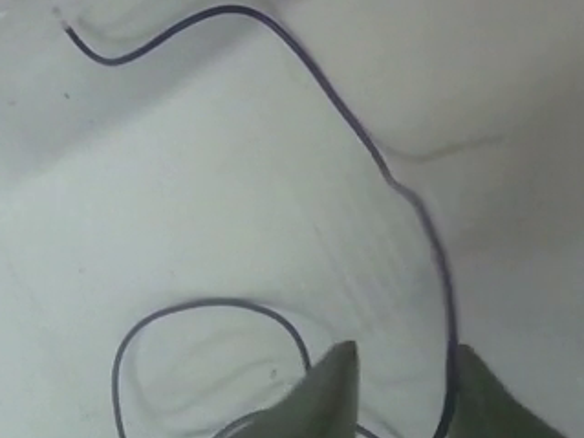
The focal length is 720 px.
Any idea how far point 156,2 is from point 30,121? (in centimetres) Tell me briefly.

A string stretched from point 156,2 to point 30,121 would measure 6.3 centimetres.

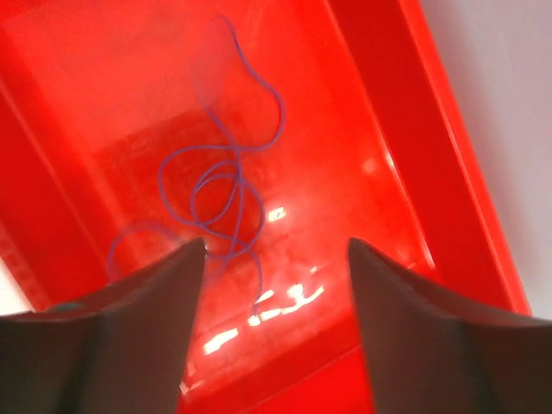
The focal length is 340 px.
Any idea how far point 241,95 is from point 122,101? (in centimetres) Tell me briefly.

A string stretched from point 241,95 to point 122,101 would measure 9.0 centimetres.

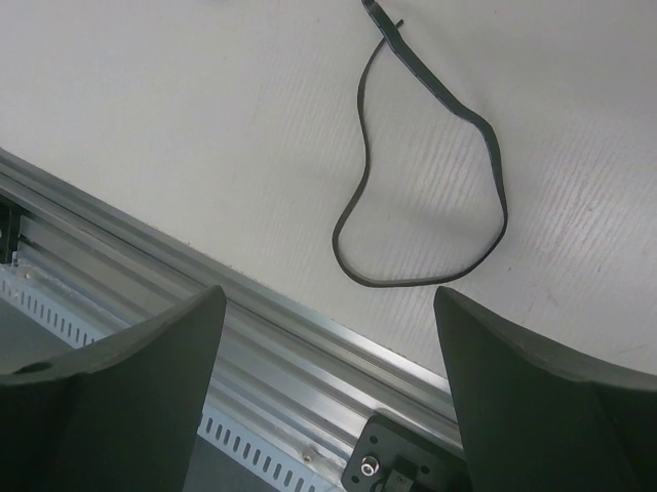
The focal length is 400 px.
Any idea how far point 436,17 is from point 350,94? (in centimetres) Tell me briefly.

A string stretched from point 436,17 to point 350,94 would measure 6.8 centimetres.

